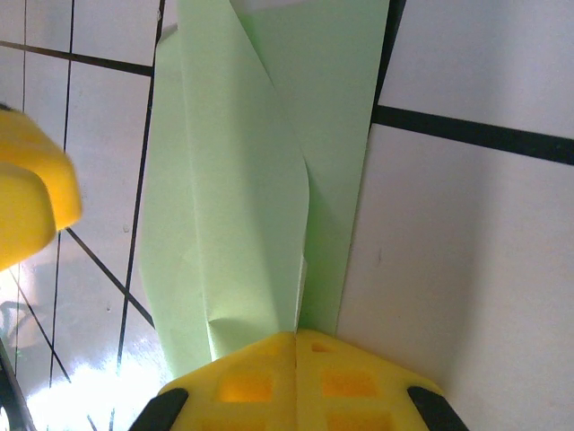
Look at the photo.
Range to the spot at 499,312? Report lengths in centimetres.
Estimated at 6.4 cm.
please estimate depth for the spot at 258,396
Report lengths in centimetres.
Depth: 7.0 cm.
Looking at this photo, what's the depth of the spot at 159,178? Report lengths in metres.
That's 0.142 m.
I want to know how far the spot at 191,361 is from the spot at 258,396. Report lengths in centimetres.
Straight line: 7.2 cm.
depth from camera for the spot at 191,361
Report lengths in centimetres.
About 13.2 cm.
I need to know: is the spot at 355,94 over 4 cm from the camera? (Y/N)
Y
